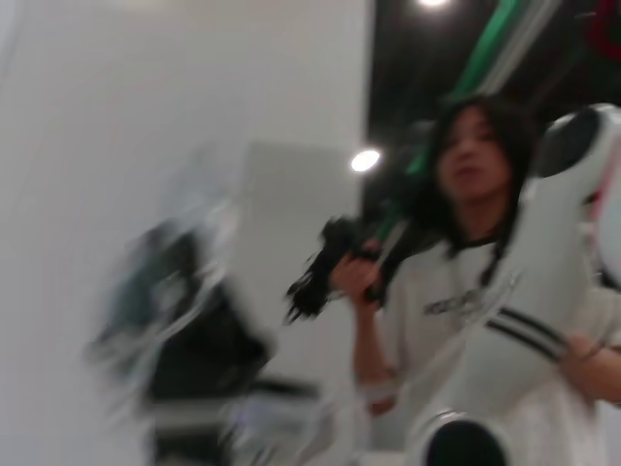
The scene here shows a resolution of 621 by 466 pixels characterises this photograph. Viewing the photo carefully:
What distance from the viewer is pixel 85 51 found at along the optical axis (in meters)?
1.04

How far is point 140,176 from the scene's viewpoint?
38.11 inches

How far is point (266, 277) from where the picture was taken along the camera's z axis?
1788 millimetres

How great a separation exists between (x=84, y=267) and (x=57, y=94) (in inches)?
12.45

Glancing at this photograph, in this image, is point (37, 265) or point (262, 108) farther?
point (262, 108)

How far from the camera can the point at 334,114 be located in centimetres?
208.6

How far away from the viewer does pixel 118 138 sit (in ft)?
3.20

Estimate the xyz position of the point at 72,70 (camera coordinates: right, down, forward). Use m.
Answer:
(-0.394, -0.282, 1.014)

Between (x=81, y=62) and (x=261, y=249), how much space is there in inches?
35.19

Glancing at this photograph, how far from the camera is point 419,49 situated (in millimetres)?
3468

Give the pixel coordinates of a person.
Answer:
(466, 282)

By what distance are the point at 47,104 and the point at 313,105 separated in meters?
1.18

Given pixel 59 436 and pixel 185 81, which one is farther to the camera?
pixel 185 81

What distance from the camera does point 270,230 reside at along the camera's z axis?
1847 millimetres

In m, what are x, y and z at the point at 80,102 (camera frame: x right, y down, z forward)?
(-0.372, -0.222, 0.990)

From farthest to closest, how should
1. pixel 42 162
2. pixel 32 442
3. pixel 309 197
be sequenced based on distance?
pixel 309 197, pixel 42 162, pixel 32 442

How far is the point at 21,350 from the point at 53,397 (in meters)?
0.08

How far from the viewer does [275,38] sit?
205.9 cm
